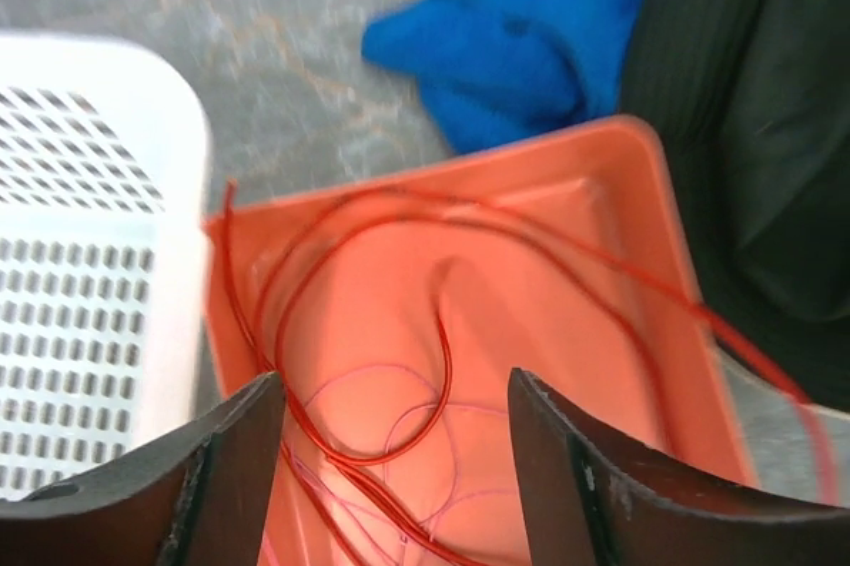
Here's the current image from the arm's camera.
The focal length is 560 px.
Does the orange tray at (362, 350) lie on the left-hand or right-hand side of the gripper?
Confirmed: left.

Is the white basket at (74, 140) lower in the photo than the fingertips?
No.

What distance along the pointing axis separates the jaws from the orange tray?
Around 7.6 centimetres to go.

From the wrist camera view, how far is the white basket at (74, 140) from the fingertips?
About 16.9 centimetres.

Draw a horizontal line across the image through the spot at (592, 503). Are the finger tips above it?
Yes.

